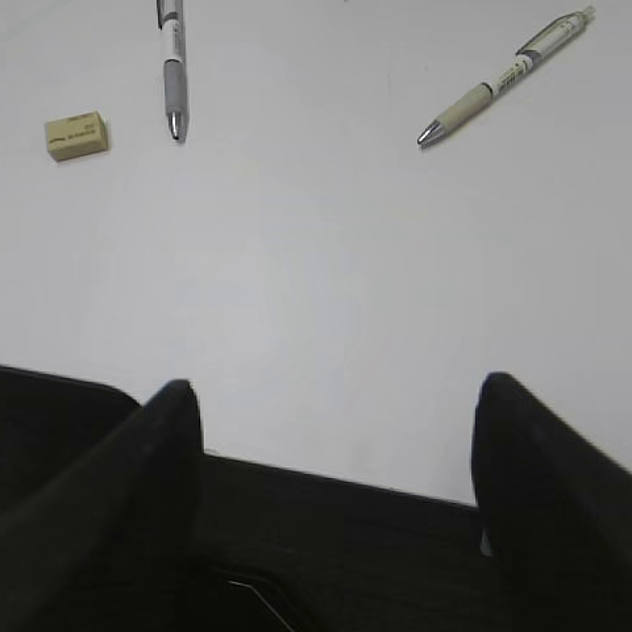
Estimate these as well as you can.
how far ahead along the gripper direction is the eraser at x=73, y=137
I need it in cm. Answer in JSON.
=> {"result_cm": 28.7}
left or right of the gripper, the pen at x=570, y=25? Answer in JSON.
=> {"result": "right"}
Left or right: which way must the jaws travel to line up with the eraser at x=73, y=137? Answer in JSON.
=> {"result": "left"}
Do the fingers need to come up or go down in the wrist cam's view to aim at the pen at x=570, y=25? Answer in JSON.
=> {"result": "up"}
